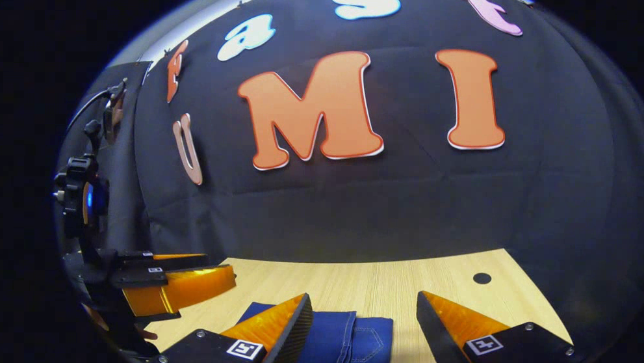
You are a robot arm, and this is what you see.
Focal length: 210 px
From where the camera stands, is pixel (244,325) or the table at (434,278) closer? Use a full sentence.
Of the table at (434,278) and pixel (244,325), the one nearer the lens is pixel (244,325).
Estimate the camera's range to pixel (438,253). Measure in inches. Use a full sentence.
Looking through the camera, pixel (438,253) is about 20.6 in away.
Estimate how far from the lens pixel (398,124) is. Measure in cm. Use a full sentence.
The camera sees pixel (398,124) at a depth of 44.7 cm.
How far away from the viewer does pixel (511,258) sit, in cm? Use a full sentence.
In camera coordinates, pixel (511,258) has a depth of 38.5 cm.
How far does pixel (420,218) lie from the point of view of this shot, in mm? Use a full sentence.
From the lens, pixel (420,218) is about 506 mm away.
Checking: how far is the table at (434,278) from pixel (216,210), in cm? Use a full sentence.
Measured in 3D, the distance from the table at (434,278) to pixel (216,210) is 78.2 cm.
